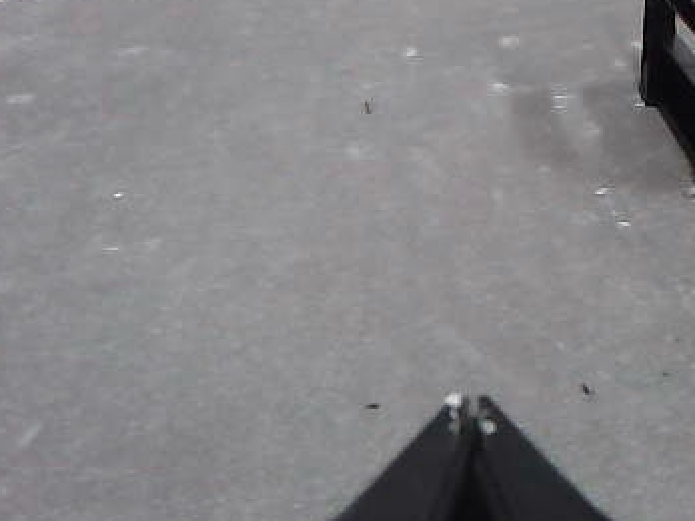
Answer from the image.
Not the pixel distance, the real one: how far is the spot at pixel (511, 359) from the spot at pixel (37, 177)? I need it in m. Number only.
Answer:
0.278
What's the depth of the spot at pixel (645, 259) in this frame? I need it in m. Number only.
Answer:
0.354
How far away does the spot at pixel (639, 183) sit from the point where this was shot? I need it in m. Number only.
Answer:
0.402
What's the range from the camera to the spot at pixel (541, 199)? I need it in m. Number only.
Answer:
0.402
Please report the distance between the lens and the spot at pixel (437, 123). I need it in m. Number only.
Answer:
0.477
